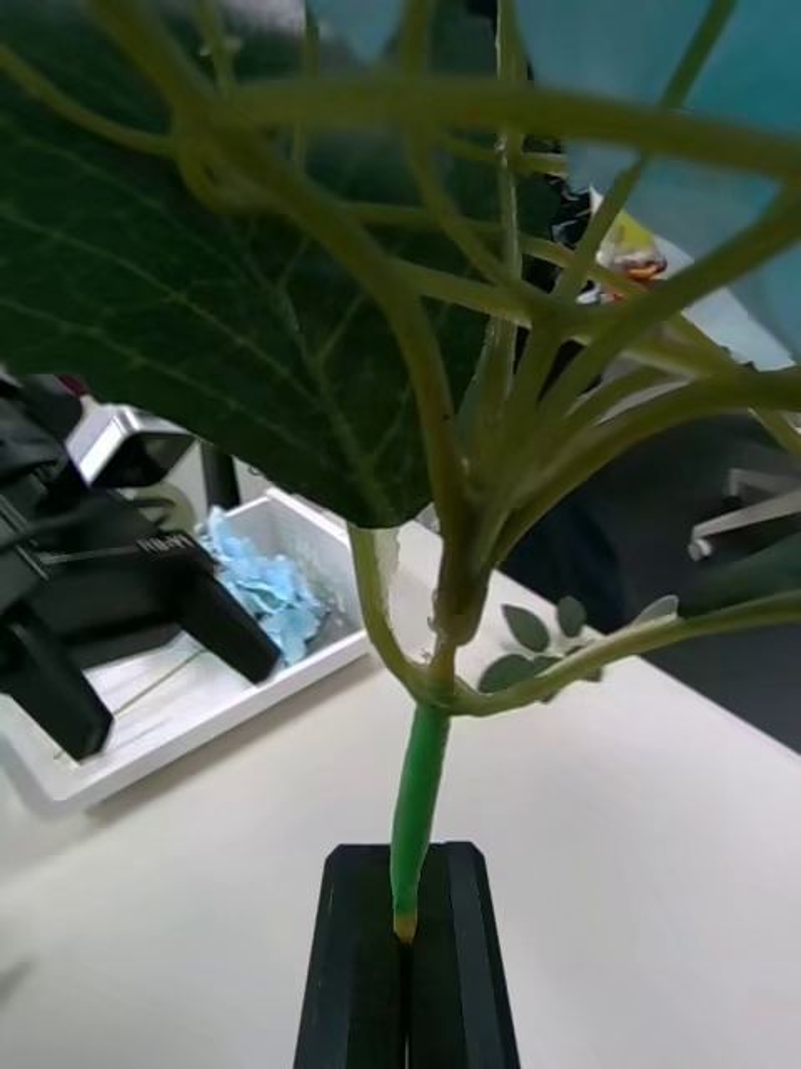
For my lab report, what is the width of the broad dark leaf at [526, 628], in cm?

3.2 cm.

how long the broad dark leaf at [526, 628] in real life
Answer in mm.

58 mm.

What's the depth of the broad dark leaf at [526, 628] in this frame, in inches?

25.1 in.

